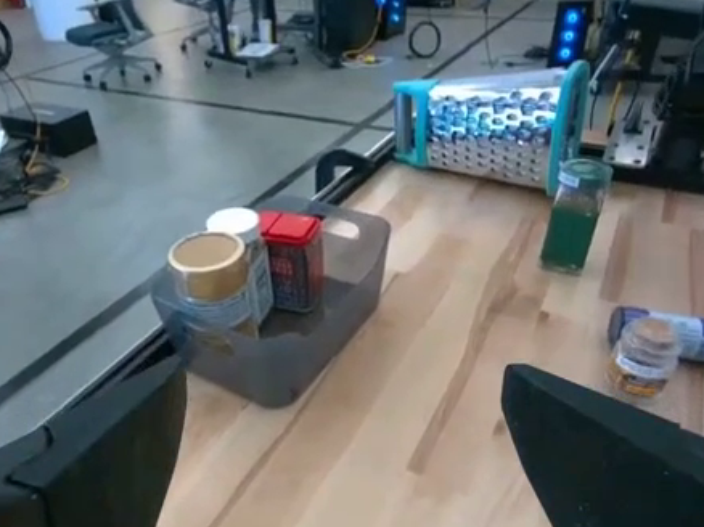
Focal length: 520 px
Operator: Hey, quick one: is the grey translucent bin seen at (x=293, y=312) or the tan-lidded jar seen at (x=209, y=275) farther from the gripper's fingertips?
Robot: grey translucent bin
Operator: Holding the gripper in place, would the white-capped jar seen at (x=235, y=228) need a rightward shift to come in line with it? Reply YES or NO.
Robot: YES
Operator: How far should the tan-lidded jar seen at (x=209, y=275) move left/right, up/down and forward/back, in the camera's frame, to reach where the small red box seen at (x=293, y=261) is? Report lengths in inches.
Robot: 2.2 to the right, 0.5 up and 2.3 forward
Operator: Advancing 20 inches: do the gripper fingertips stop short of the white-capped jar seen at (x=235, y=228)? Reply YES or NO.
Robot: NO
Operator: Which way, up or down in the image, would the white-capped jar seen at (x=235, y=228) have to slide to end up at the grey translucent bin seen at (x=293, y=312)?
Robot: down
